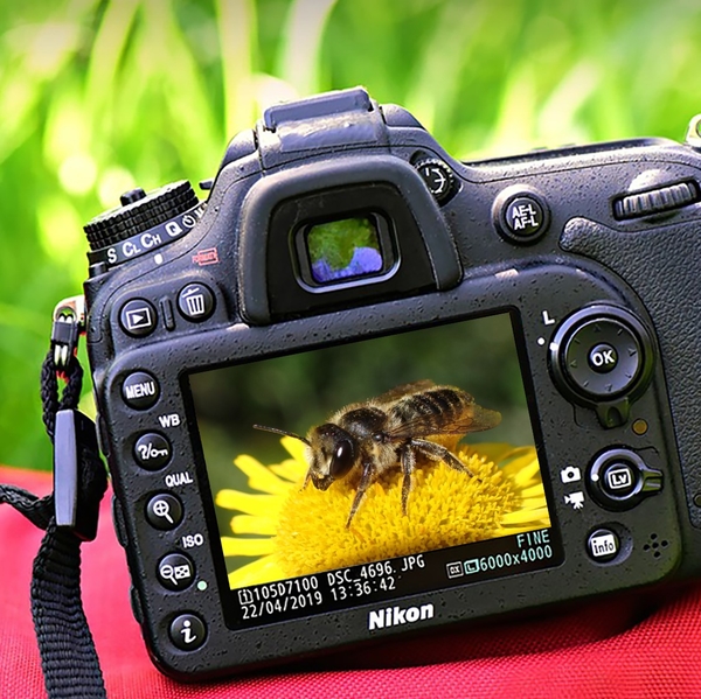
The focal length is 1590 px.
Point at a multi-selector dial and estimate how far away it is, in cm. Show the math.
Position in the image: (602, 361)
Edges: (590, 306), (617, 425)
Size in pixels = √((617 - 590)² + (425 - 306)²) = 122 px
Real size ≈ 2.4 cm
Distance from the camera = focal length × real size / size in pixels = 1590 × 2.4 / 122 = 31.3 cm
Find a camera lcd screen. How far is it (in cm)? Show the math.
Position in the image: (379, 449)
Edges: (214, 509), (533, 432)
Size in pixels = √((533 - 214)² + (509 - 432)²) = 328 px
Real size ≈ 6.5 cm
Distance from the camera = focal length × real size / size in pixels = 1590 × 6.5 / 328 = 31.5 cm
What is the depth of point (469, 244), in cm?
31.5
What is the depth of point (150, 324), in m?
0.311
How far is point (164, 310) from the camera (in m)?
0.312
